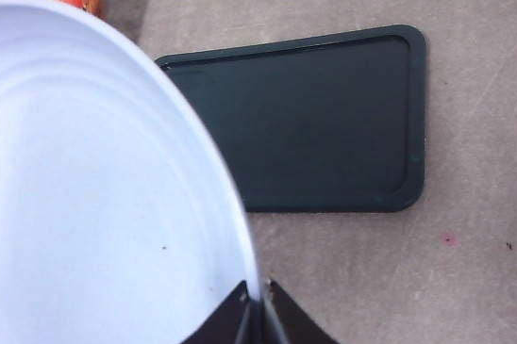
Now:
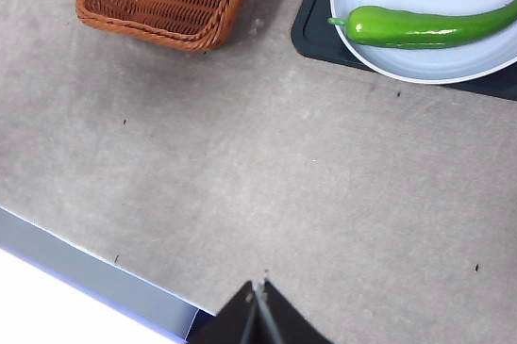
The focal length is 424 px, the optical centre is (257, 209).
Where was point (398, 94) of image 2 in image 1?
hidden
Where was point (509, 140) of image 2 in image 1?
[356, 257]
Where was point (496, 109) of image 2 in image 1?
[334, 226]
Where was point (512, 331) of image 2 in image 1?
out of view
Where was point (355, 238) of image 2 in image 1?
out of view
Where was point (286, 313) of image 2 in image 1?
on the gripper
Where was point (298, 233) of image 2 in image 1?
out of view
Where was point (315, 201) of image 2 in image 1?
out of view
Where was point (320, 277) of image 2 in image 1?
out of view
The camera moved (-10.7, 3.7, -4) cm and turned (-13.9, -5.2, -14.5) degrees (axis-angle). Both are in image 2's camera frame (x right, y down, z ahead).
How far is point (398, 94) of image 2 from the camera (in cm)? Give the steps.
Same point in image 1: hidden, so can't triangulate
Estimated depth ≈ 39.0 cm
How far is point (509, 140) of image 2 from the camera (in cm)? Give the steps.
Same point in image 1: (356, 257)
Lens distortion: small
With the camera's turn undone = (356, 257) rotated by (13.9, 5.2, 14.5) degrees = (394, 183)
Parallax in x = 394 - 509 = -115 px
Pixels from centre = 394 - 257 = 137 px
Depth = (focal length × move right - pixels from centre × move ahead) / parallax = (424 × (-10.7) - 137 × (-4)) / (-115) = (-4536.8 - (-548)) / (-115) = -3988.8 / (-115) = 34.7 cm
